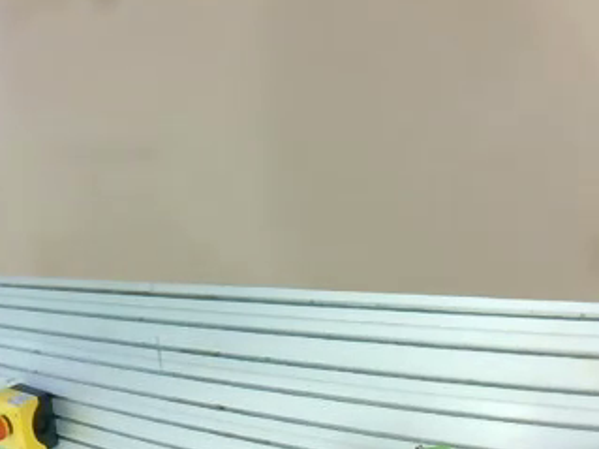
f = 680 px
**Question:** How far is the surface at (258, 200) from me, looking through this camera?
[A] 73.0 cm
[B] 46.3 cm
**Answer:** B

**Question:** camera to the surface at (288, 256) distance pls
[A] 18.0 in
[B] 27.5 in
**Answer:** A

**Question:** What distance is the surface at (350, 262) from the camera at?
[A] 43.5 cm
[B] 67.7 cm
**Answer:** A

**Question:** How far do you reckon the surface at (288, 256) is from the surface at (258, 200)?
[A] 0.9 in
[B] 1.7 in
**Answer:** B

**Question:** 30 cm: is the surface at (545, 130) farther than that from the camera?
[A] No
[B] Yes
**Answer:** B

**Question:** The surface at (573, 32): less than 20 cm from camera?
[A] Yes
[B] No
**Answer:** B

